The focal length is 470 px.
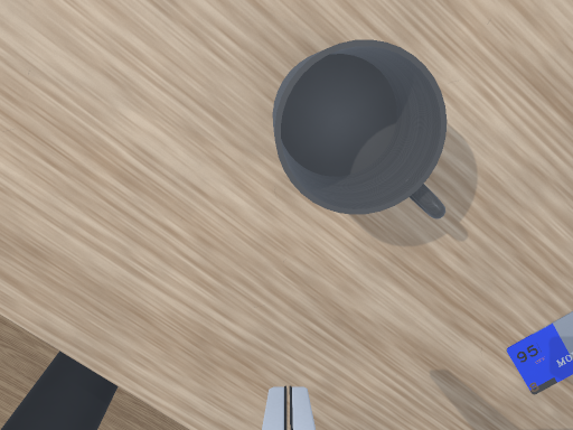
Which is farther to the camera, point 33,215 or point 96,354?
point 96,354

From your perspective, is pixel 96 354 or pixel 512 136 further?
pixel 96 354

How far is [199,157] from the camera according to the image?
0.325 m

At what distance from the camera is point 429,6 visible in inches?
11.92

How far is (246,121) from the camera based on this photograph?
0.319m

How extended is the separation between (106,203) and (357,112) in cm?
18.6

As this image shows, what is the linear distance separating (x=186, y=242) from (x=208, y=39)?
141 mm

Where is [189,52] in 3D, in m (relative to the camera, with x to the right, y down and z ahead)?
(-0.063, -0.106, 0.305)

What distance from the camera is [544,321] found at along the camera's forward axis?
37.3 centimetres

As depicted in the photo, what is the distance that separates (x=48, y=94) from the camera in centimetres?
30.9

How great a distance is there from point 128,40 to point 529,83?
0.270 meters

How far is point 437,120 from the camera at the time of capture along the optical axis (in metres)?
0.242

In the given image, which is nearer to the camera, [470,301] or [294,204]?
[294,204]

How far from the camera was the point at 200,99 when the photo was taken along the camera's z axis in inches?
12.35

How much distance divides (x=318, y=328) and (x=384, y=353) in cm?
5.9

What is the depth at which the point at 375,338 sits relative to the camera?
14.63 inches

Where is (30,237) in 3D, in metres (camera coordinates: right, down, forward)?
(-0.184, 0.017, 0.337)
